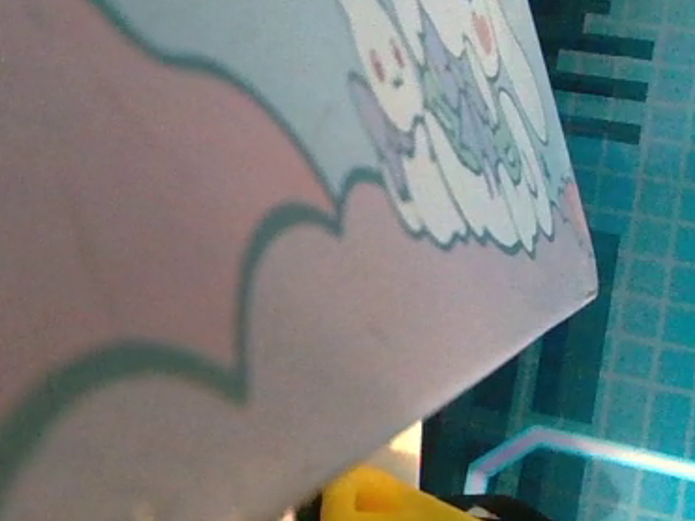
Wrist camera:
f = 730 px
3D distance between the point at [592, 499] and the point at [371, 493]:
64 cm
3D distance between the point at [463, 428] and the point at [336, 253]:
62 cm
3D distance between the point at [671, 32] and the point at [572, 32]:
9 cm
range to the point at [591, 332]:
69 cm
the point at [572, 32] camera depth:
74 cm
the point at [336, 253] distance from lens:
9 cm
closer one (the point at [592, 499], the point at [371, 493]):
the point at [371, 493]
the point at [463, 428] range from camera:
68 cm
